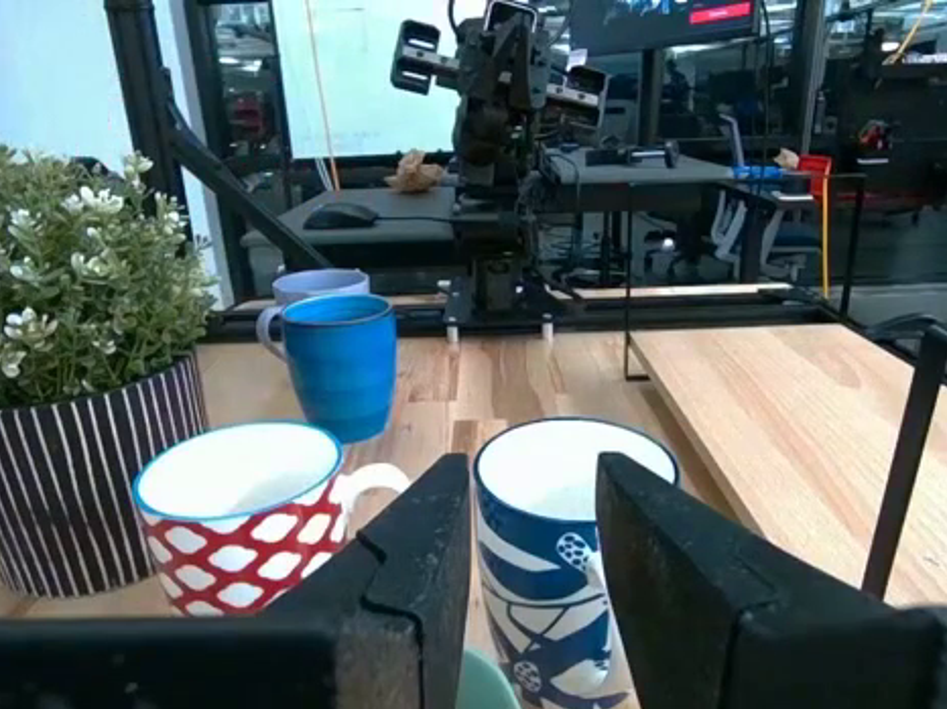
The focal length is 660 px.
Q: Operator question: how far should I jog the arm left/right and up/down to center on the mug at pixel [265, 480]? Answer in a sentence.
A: Depth aside, aligning with the mug at pixel [265, 480] needs a move of 0.112 meters left and 0.103 meters down.
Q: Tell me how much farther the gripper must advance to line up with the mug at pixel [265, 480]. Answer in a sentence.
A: Counting only the direction the gripper points, the mug at pixel [265, 480] is ahead of the jaw tips by 0.176 meters.
